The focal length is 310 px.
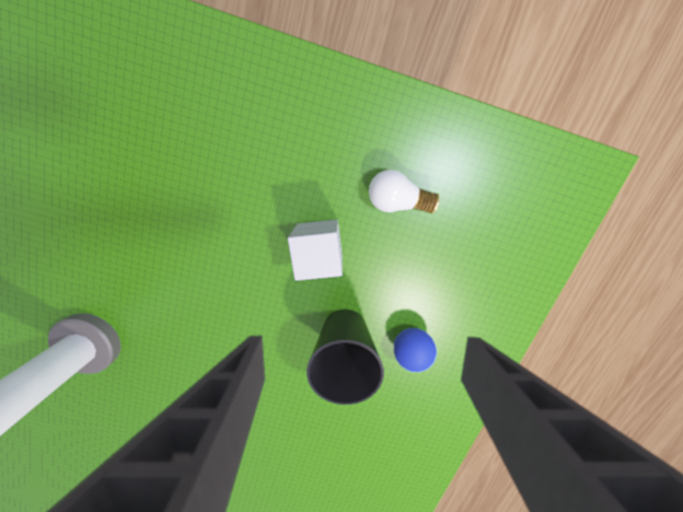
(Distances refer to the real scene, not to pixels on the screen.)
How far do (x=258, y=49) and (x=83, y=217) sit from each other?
0.996ft

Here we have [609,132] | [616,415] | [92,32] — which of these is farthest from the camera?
[616,415]

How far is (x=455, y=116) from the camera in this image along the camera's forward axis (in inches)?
13.97

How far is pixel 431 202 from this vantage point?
1.160 ft

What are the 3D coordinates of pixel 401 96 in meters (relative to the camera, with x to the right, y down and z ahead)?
(0.068, -0.179, 0.349)

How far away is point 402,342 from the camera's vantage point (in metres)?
0.403

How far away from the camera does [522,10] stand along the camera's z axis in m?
0.853

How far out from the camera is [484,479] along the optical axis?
1399mm

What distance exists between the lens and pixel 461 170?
0.373 meters

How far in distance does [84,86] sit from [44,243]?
0.211 m

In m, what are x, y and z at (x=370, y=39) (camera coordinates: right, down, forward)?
(0.083, -0.612, 0.878)

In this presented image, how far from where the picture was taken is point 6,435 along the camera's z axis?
0.511m

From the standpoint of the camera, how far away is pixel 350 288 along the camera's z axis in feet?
1.386

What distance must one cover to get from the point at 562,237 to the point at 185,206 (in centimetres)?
48.1

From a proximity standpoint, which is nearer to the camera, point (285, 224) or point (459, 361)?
point (285, 224)

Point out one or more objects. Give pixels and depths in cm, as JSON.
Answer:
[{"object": "ball", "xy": [415, 350], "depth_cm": 39.1}, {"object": "cup", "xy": [345, 361], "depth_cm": 42.0}, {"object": "bulb", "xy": [401, 194], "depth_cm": 33.8}, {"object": "block", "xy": [315, 249], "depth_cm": 33.2}]

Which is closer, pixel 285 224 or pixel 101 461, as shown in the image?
pixel 285 224

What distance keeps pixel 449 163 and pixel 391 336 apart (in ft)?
0.803
